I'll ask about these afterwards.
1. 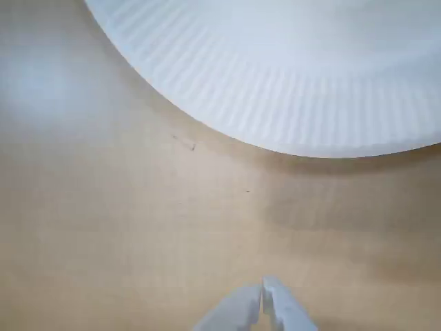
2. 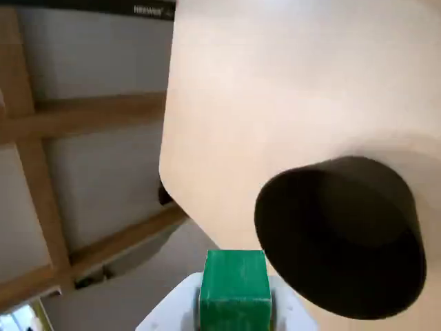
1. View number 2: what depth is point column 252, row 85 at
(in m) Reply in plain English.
Around 0.272 metres.
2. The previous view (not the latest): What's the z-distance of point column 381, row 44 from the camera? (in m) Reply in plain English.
0.072 metres.
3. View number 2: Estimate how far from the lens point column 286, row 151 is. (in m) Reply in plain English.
0.267 metres, roughly.
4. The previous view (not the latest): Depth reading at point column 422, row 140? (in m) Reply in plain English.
Maybe 0.071 metres.
